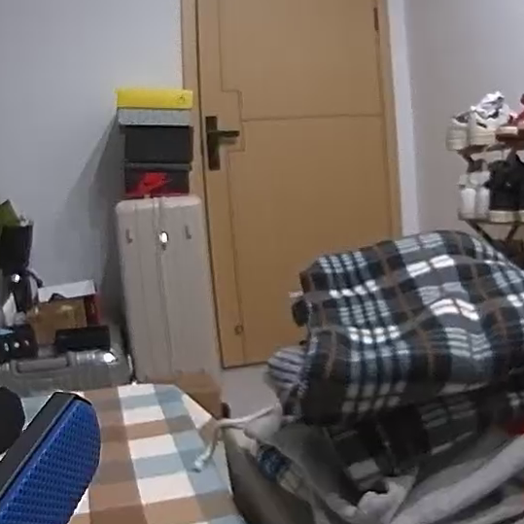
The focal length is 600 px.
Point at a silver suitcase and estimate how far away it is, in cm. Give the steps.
Location: (163, 248)
Edge pixels: (123, 293), (210, 284)
Size in the image = sqrt((210 - 123)^2 + (293 - 284)^2) = 87 px
Real size ≈ 27.4 cm
Distance = focal length * real size / size in the image = 600 * 27.4 / 87 = 189.0 cm
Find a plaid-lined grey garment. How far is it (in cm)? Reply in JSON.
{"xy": [417, 319], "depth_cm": 47.5}
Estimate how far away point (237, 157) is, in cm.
239.1
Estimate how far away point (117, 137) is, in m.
2.177
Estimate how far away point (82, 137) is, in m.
2.115
